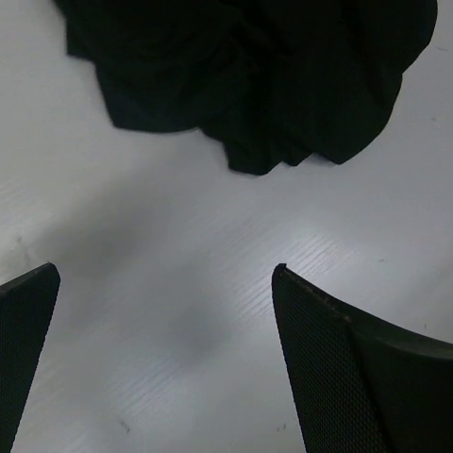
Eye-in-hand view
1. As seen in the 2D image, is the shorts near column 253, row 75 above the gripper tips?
yes
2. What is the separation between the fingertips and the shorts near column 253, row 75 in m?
around 0.169 m
